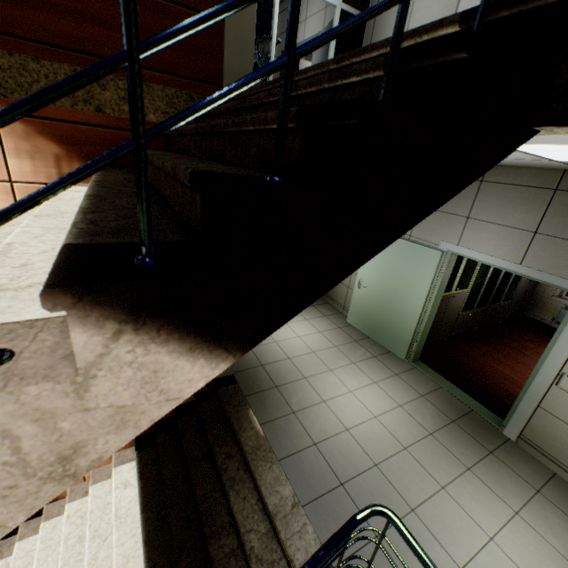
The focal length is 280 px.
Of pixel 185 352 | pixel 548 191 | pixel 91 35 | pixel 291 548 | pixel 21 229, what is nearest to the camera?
pixel 185 352

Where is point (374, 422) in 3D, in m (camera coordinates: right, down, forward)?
(1.21, 1.84, 3.76)

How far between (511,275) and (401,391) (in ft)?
13.5

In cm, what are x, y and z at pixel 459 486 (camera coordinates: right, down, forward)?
(192, 222, 311)

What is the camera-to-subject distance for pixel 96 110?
2367mm

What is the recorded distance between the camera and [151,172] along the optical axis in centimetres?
160

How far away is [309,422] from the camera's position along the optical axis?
364 centimetres

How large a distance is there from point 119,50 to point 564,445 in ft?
19.9

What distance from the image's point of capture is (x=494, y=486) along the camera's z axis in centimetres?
315

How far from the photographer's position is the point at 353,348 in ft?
17.3

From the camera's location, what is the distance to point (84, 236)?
674 mm

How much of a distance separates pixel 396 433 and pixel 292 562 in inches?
75.8

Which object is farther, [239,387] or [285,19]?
[285,19]

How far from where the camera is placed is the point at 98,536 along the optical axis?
3.18 metres

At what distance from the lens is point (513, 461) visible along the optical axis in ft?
11.4

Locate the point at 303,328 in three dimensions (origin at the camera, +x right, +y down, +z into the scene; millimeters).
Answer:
(382, 898, 5691)

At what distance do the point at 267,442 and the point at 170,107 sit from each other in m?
3.64

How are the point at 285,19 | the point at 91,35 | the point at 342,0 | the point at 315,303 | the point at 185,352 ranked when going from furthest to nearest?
the point at 285,19 → the point at 315,303 → the point at 342,0 → the point at 91,35 → the point at 185,352

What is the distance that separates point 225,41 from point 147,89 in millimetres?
850

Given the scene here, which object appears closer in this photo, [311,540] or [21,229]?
[21,229]

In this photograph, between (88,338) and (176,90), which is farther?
(176,90)

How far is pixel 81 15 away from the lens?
2137 millimetres

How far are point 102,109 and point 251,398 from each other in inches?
140
